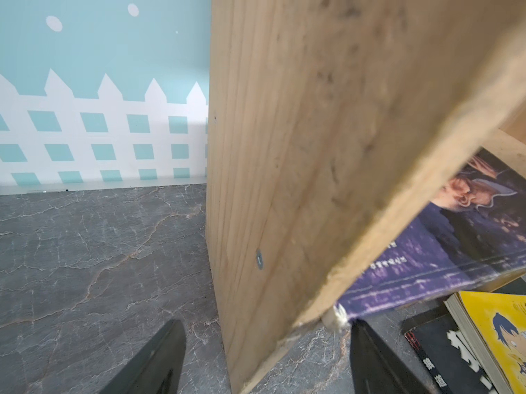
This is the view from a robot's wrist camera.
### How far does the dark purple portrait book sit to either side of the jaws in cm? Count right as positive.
13.6

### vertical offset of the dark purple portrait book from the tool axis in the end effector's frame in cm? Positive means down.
-1.1

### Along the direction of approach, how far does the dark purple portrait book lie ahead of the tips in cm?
5.6

